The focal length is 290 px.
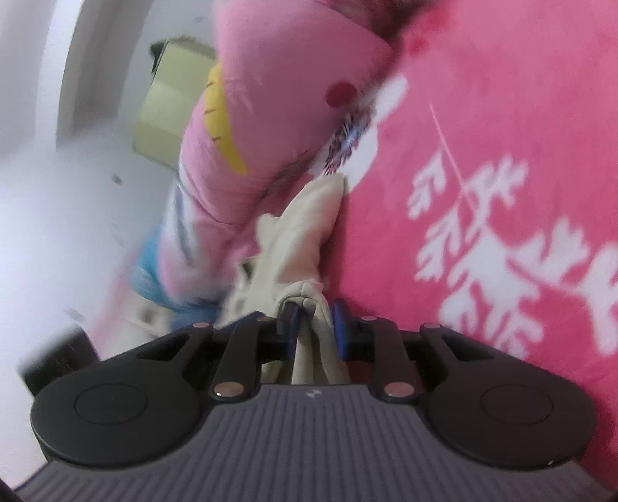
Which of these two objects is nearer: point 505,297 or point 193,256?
point 505,297

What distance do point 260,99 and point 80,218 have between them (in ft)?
6.351

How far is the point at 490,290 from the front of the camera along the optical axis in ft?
0.288

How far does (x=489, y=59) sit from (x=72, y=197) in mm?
2391

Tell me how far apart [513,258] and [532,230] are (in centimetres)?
1.2

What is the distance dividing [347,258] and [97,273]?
180.8 centimetres

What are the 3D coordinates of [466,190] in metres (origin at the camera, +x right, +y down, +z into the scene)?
(0.072, -0.024, 0.123)

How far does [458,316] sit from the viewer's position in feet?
0.318

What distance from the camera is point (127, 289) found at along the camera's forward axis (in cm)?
145.8

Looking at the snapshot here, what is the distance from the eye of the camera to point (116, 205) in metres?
1.786

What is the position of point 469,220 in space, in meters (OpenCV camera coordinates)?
(0.068, -0.009, 0.114)

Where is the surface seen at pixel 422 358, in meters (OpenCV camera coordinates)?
(0.033, 0.036, 0.079)

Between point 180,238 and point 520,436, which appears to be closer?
point 520,436

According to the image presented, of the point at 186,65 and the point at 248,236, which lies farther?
the point at 186,65

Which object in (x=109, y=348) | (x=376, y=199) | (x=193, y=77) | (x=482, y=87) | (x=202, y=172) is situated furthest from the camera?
(x=193, y=77)

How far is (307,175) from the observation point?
466 mm

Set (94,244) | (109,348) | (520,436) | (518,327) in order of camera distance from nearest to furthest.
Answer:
1. (520,436)
2. (518,327)
3. (109,348)
4. (94,244)

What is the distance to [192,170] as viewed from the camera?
1.619 feet

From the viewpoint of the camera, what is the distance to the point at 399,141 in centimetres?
21.9

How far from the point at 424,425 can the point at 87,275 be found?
6.303 ft

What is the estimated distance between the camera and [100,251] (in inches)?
58.90

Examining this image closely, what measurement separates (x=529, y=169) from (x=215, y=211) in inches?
21.69

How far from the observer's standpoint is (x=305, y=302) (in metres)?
0.134
